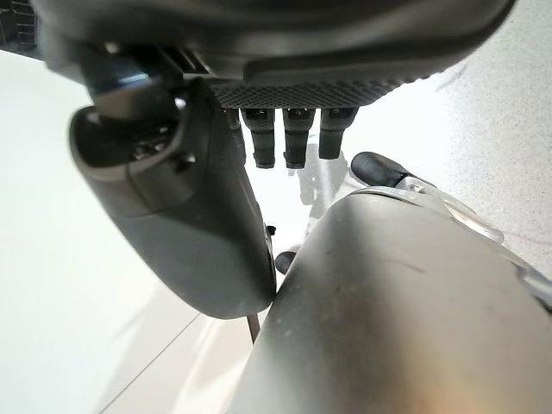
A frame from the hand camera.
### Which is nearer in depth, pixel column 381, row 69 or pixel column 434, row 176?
Pixel column 381, row 69.

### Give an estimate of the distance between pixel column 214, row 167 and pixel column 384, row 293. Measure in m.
0.050 m.

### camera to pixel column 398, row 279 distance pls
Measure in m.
0.066 m.

